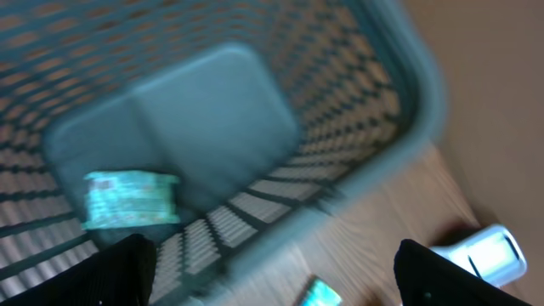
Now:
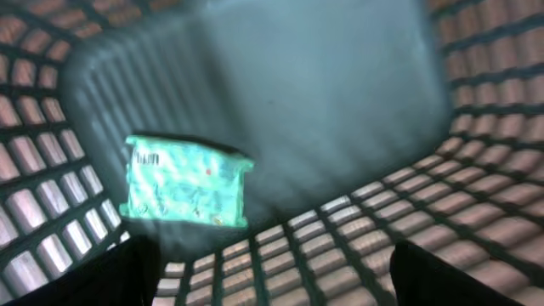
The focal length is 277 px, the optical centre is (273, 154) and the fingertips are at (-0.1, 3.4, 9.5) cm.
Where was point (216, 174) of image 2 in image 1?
[152, 188]
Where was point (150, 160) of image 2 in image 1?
[105, 185]
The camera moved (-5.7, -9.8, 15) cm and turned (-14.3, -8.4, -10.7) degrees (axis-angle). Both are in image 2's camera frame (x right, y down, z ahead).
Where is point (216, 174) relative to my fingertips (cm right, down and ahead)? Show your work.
Match in image 1: (152, 188)
Lens distortion: small
Corrected for the turn = (152, 188) rotated by (14.3, 8.4, 10.7) degrees = (199, 100)
Shift in y = 100 - 174 = -74 px
Pixels from centre = 100 - 154 = -54 px
Depth = (focal length * move down - pixels from centre * move ahead) / shift = (277 * (-9.8) - (-54) * 15) / (-74) = (-2714.6 - (-810)) / (-74) = -1904.6 / (-74) = 25.7 cm
Right of the camera = (x - centre x) * depth / focal length = (216 - 273) * 25.7 / 277 = -5.3 cm
Down from the camera = (y - centre y) * depth / focal length = (174 - 154) * 25.7 / 277 = 1.9 cm
Offset = (right, down, depth) - fingertips = (-5.3, 1.9, 25.7) - (-0.1, 3.4, 9.5) = (-5.2, -1.5, 16.2) cm
Between the fingers? no
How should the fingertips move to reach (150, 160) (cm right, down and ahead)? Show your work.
Match in image 1: (105, 185)
Lens distortion: small
Corrected for the turn = (105, 185) rotated by (14.3, 8.4, 10.7) degrees = (158, 90)
Shift in y = 90 - 160 = -70 px
Pixels from centre = 90 - 154 = -64 px
Depth = (focal length * move down - pixels from centre * move ahead) / shift = (277 * (-9.8) - (-64) * 15) / (-70) = (-2714.6 - (-960)) / (-70) = -1754.6 / (-70) = 25.1 cm
Right of the camera = (x - centre x) * depth / focal length = (150 - 273) * 25.1 / 277 = -11.1 cm
Down from the camera = (y - centre y) * depth / focal length = (160 - 154) * 25.1 / 277 = 0.5 cm
Offset = (right, down, depth) - fingertips = (-11.1, 0.5, 25.1) - (-0.1, 3.4, 9.5) = (-11.0, -2.9, 15.6) cm
Between the fingers? no
